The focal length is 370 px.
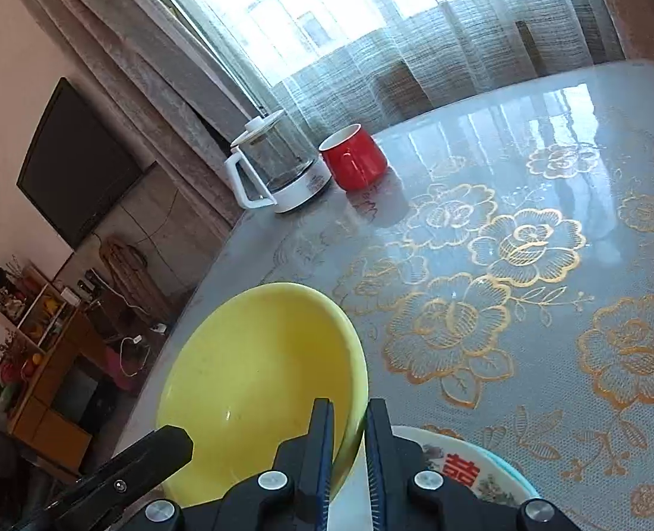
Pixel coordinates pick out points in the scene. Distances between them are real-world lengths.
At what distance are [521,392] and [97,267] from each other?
92.53 inches

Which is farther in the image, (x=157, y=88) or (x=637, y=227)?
(x=157, y=88)

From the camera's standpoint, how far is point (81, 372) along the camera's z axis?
248.2cm

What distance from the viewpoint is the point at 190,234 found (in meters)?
1.60

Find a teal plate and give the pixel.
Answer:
(529, 486)

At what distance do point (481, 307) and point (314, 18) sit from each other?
3.163ft

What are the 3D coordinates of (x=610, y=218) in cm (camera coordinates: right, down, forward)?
(25.9, -5.3, 26.0)

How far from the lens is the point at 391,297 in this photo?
0.35 metres

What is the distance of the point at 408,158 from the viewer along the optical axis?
577mm

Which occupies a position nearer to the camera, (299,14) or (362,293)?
(362,293)

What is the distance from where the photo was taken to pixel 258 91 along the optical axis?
1.03m

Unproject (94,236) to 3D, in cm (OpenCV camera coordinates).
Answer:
(-131.8, -20.6, 177.3)

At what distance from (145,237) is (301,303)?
1.78 metres

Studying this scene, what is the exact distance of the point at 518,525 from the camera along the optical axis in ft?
0.17

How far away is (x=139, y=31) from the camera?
32.41 inches

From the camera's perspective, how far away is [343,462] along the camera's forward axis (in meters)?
0.10

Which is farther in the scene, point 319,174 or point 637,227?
point 319,174

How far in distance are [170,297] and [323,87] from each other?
1409 mm
